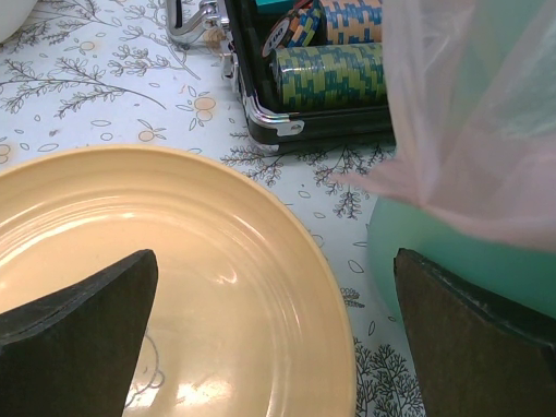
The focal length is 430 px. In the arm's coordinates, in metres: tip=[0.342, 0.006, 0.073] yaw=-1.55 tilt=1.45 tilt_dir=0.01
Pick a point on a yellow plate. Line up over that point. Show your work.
Yellow plate: pixel (245, 372)
Spot straight below the gripper: (264, 312)
Gap right in the image ≈ -0.008 m
Gap up in the image ≈ -0.026 m
Image right, in the arm's axes = (cos(yaw), sin(yaw)) = (cos(-1.55), sin(-1.55)) = (0.021, -1.000)
Image up, in the arm's axes = (-sin(yaw), cos(yaw)) = (1.000, 0.021)
Move = gap right × image right + gap up × image up = -0.008 × (0.021, -1.000) + (-0.026) × (1.000, 0.021) = (-0.026, 0.007) m
Target = tip + move = (0.342, 0.006) + (-0.026, 0.007) = (0.316, 0.013) m
Distance to move = √((-0.026)² + 0.007²) = 0.027 m
Lined up already (within 0.02 m)? 0.027 ≥ 0.02, so no
